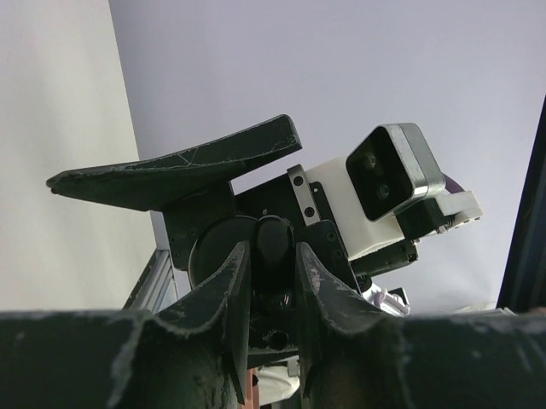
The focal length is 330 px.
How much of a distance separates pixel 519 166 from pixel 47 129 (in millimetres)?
955

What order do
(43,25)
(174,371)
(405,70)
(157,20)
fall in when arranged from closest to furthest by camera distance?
(174,371) → (43,25) → (157,20) → (405,70)

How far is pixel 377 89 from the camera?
2.340 feet

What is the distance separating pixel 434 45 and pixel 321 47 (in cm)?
24.1

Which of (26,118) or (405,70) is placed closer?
(26,118)

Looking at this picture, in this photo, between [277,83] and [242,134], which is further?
[277,83]

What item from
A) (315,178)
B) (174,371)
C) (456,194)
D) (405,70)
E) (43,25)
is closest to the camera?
(174,371)

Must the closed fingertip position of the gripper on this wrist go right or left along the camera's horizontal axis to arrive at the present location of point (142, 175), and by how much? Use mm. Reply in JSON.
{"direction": "left", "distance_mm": 63}

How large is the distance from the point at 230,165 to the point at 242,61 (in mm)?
564

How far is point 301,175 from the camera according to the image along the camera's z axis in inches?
7.86

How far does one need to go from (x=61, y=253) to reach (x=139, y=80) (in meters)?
0.42

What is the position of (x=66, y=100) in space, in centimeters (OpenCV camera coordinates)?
(-26.4, -12.8, 40.9)

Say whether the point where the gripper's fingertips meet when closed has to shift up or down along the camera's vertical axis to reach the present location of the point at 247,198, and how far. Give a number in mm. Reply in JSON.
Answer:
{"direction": "up", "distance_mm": 23}

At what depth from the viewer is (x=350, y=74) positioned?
0.70 m

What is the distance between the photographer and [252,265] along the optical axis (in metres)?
0.11

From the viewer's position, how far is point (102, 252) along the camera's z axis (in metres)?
0.48

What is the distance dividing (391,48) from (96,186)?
2.286ft

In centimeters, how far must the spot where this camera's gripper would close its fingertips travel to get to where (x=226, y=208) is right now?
5.9

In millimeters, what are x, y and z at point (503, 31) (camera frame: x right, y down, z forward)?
(475, -364, 693)

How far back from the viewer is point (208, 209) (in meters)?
0.20

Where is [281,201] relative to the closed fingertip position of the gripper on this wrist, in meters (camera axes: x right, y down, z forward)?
(0.005, -0.021, 0.057)

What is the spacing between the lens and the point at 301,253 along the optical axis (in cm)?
12.5

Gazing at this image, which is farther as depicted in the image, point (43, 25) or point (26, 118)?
point (43, 25)

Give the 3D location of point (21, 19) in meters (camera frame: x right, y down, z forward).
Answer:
(-0.262, -0.189, 0.338)

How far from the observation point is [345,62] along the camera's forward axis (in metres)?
0.69

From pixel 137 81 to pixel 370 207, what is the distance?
2.090ft

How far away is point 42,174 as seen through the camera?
352mm
